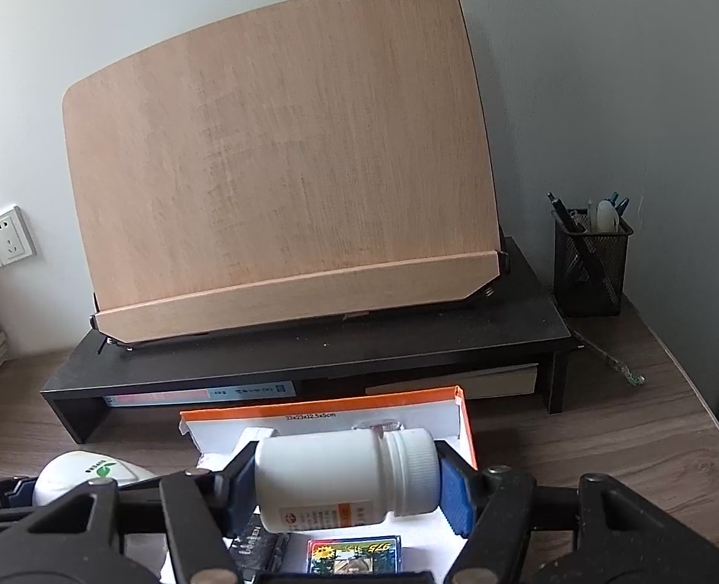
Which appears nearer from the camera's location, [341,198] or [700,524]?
[700,524]

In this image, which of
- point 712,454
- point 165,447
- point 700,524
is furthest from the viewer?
point 165,447

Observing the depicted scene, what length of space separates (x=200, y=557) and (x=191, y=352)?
1.134 feet

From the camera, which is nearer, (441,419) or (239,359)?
(441,419)

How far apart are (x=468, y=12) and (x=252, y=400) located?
1.506 feet

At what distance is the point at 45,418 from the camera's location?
1.483ft

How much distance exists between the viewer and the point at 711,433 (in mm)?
270

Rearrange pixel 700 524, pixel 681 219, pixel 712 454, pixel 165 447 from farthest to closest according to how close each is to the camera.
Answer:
pixel 681 219 → pixel 165 447 → pixel 712 454 → pixel 700 524

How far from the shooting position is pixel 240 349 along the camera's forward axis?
36.6cm

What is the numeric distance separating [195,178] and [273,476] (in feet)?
1.051

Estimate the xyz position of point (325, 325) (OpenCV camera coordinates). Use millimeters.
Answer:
(-28, 28, 371)

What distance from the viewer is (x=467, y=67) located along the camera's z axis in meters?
0.321

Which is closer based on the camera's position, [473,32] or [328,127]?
[328,127]

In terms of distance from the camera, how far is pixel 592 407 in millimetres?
330

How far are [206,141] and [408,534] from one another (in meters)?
0.349

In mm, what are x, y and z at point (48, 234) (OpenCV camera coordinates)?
(-444, -97, 528)

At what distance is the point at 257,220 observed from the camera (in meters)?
0.370

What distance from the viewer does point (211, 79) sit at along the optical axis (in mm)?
343

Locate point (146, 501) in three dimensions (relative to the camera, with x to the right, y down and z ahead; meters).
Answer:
(-0.046, 0.044, 0.080)

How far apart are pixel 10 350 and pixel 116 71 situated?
1.930 ft

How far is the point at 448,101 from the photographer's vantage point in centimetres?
33.0

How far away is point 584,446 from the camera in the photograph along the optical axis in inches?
11.76

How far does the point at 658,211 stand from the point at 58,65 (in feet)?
2.535
